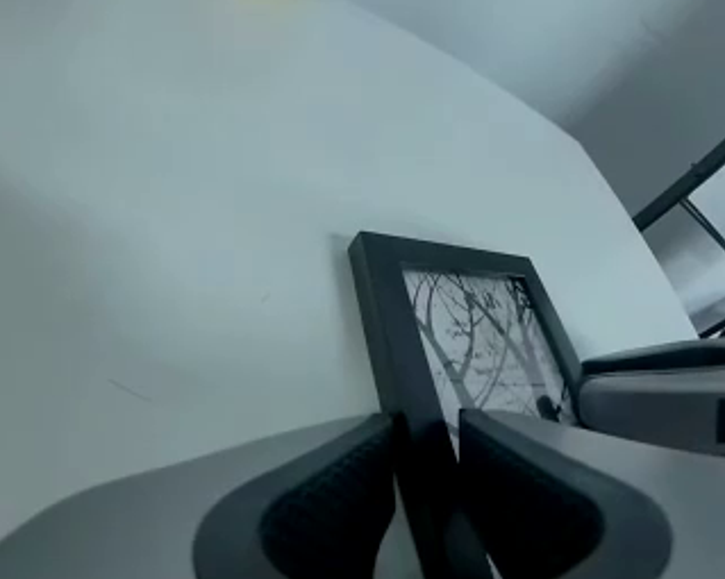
From this vantage point, how far off is point (242, 278)? Measure in mm.
125 millimeters

Which one is farther, camera-wise: point (317, 255) or point (276, 32)?
point (276, 32)

Estimate how far from the lens point (182, 364) is. Measure in mm.
102 millimeters

Which is further off, point (139, 373) or point (160, 105)?
point (160, 105)

Checking: how far is point (694, 3) from my camera right now? Measure in mm.
379 millimeters

